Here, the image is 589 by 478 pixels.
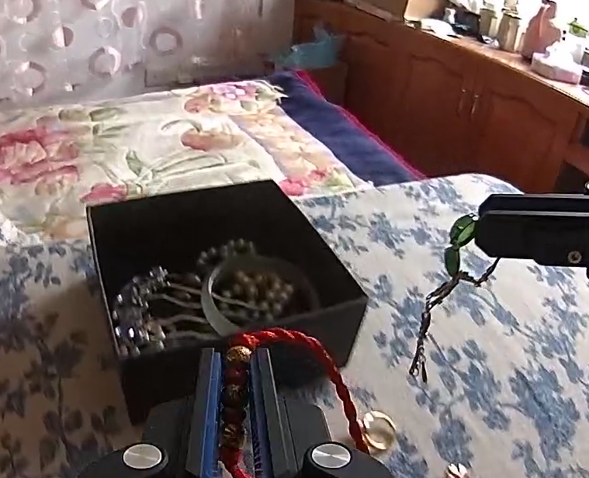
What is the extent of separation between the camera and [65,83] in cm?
184.2

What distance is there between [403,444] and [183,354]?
5.07 inches

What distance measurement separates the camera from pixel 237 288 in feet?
0.964

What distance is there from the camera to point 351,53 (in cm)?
195.8

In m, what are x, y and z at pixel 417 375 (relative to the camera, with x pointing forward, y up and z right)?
(0.276, -0.082, 0.076)

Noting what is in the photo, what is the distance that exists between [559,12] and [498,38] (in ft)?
1.004

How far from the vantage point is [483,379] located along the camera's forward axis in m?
0.280

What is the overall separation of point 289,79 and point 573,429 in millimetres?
1449

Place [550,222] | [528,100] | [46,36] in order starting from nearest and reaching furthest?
1. [550,222]
2. [528,100]
3. [46,36]

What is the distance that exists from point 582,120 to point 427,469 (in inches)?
50.82

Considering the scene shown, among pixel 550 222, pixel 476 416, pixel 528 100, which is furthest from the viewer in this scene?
pixel 528 100

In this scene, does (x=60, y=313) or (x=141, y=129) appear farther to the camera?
(x=141, y=129)

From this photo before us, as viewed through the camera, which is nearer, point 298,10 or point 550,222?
point 550,222

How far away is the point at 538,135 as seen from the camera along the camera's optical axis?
1311 millimetres

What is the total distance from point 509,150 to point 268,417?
154.1 centimetres

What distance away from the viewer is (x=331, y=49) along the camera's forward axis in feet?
6.346

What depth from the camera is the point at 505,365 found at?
29.1cm

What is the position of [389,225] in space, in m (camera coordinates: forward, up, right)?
(0.406, 0.012, 0.082)

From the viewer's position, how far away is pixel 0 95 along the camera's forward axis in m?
1.699

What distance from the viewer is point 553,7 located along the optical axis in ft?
4.455

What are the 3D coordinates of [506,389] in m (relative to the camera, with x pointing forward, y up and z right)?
(0.274, -0.095, 0.138)

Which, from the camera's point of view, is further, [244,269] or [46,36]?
[46,36]

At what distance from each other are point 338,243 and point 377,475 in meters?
0.305
